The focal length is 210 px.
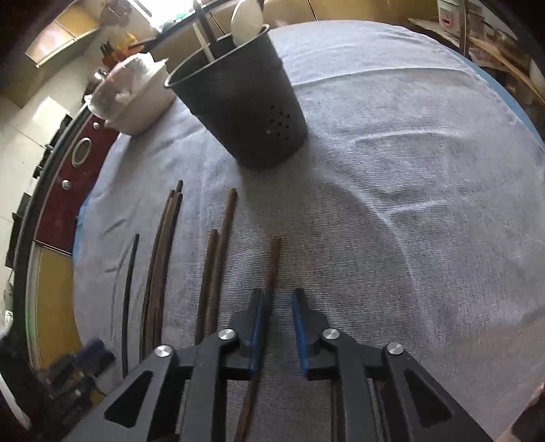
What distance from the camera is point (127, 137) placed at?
0.374 metres

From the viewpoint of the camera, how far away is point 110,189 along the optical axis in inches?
12.05

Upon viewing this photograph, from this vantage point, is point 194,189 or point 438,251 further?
point 194,189

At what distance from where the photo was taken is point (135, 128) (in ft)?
0.992

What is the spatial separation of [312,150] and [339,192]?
4.7 cm

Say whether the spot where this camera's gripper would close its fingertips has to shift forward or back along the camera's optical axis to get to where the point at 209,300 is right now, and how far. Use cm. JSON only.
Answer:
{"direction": "forward", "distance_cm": 2.2}

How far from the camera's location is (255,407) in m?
0.113

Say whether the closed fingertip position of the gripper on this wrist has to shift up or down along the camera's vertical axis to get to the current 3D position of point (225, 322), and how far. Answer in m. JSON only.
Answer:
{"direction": "down", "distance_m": 0.024}

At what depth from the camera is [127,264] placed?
0.209 metres

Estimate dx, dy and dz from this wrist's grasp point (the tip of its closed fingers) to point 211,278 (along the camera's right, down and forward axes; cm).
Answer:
(-5.1, -0.6, 2.7)

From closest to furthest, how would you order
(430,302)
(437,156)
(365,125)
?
(430,302) → (437,156) → (365,125)

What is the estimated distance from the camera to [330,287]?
0.405 ft

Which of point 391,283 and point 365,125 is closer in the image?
point 391,283

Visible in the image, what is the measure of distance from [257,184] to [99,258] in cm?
29.3

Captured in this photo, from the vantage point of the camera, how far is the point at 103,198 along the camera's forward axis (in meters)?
0.314

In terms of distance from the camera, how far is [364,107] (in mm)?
154

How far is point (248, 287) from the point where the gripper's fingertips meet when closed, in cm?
2.5

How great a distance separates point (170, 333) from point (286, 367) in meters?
0.108

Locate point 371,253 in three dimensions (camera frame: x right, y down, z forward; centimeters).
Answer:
(5.9, 0.9, 12.0)

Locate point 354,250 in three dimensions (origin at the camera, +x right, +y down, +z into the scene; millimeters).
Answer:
(49, 7, 125)

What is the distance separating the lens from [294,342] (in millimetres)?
121

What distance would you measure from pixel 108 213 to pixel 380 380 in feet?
1.352

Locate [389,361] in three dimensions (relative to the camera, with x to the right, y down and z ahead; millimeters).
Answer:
(42, 46, 60)

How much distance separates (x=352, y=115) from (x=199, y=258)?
18.4cm

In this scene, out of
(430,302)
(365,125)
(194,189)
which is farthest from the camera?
(194,189)

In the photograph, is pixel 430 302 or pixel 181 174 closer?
pixel 430 302

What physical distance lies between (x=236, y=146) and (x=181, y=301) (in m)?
0.136
